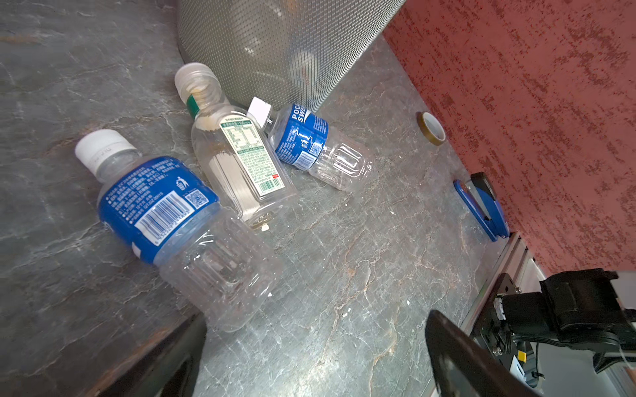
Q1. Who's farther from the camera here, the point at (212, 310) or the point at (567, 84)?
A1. point at (567, 84)

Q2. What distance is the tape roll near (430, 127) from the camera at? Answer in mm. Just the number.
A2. 579

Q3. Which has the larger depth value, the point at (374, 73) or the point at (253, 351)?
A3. point at (374, 73)

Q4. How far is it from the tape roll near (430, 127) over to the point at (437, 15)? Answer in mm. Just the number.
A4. 326

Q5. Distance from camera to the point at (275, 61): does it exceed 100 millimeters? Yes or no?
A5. yes

